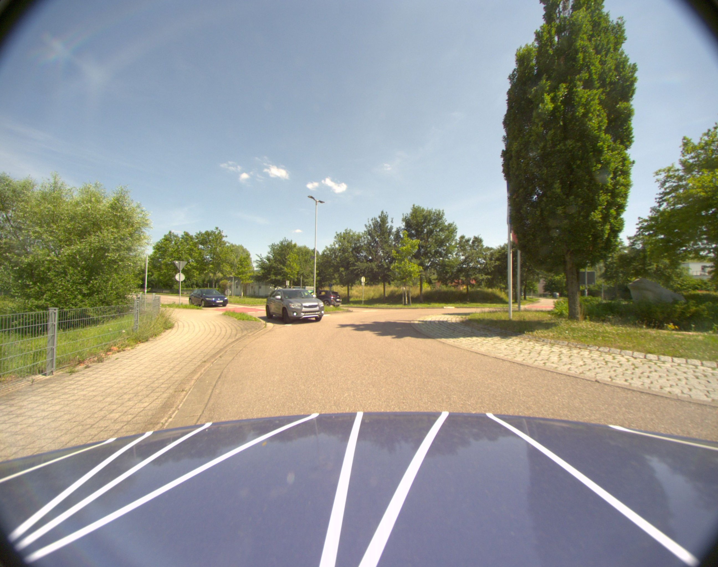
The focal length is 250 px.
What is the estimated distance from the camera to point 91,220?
1235 cm

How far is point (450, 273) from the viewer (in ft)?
124

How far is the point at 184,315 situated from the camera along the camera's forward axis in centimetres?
1459

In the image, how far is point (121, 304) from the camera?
40.4 ft

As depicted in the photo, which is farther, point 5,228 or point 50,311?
point 5,228

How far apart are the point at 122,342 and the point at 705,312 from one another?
15.7m

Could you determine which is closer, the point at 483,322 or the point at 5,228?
the point at 483,322

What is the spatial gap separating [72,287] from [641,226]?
33.6m

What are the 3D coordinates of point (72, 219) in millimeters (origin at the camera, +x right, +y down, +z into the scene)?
(-12760, -2941, 11173)

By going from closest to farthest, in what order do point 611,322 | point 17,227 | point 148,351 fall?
point 148,351 → point 611,322 → point 17,227

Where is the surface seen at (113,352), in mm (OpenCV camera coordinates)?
(-5624, 1516, 5743)

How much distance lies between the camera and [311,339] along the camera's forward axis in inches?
319

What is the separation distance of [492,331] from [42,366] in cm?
1103

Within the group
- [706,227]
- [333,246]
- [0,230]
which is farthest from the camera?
[333,246]

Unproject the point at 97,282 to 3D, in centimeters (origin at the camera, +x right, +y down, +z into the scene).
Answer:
(-1334, -21, 1282)

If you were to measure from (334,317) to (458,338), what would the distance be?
26.3 ft

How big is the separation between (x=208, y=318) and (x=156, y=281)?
3453 inches

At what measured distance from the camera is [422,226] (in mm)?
31065

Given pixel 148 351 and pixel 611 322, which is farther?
pixel 611 322

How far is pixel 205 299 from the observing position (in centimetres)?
1961

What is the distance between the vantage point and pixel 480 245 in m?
33.5

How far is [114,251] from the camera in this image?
1241 centimetres

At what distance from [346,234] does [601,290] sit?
56.2 meters
